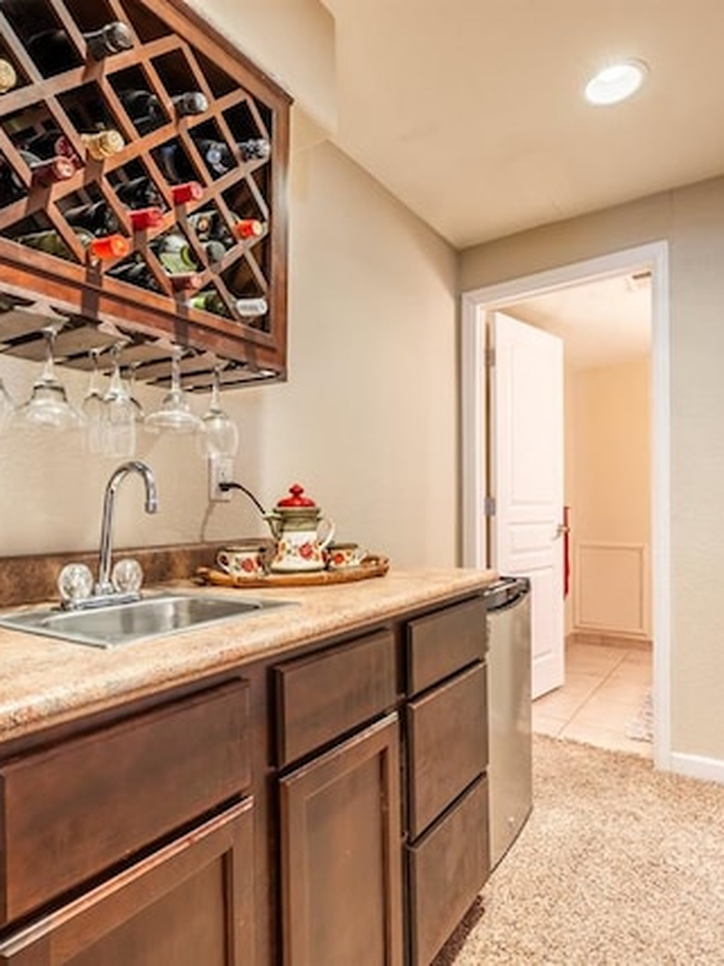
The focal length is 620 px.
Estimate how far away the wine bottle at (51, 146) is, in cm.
107.8
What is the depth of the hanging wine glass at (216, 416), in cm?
150.9
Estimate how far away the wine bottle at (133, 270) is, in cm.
119.1
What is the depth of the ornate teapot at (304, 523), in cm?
166.4
